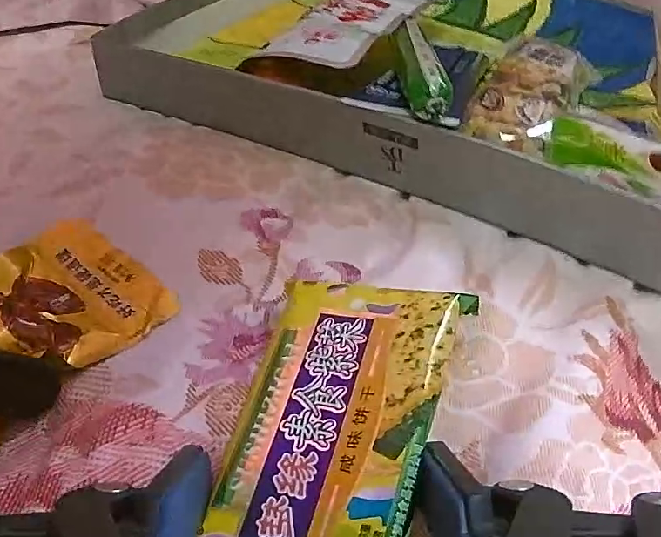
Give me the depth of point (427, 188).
251mm
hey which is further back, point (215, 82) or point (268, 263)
Point (215, 82)
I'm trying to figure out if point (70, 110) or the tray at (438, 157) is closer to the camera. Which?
The tray at (438, 157)
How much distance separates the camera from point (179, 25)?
372mm
